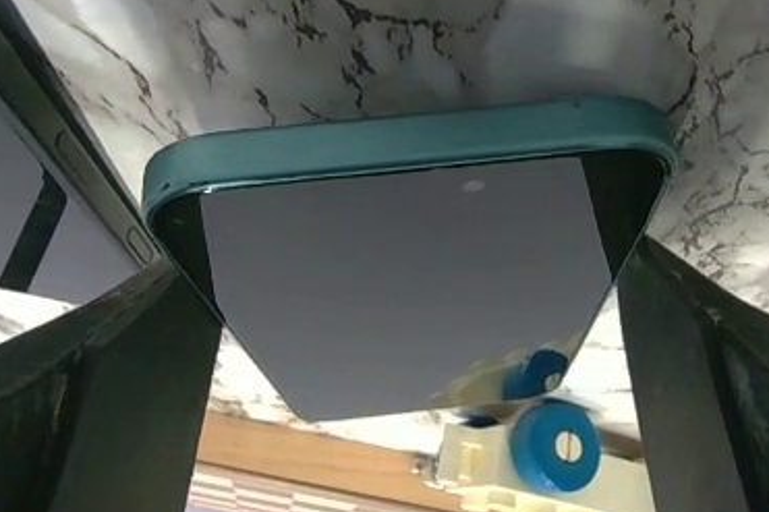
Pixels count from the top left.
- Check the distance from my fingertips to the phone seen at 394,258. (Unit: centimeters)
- 1.9 cm
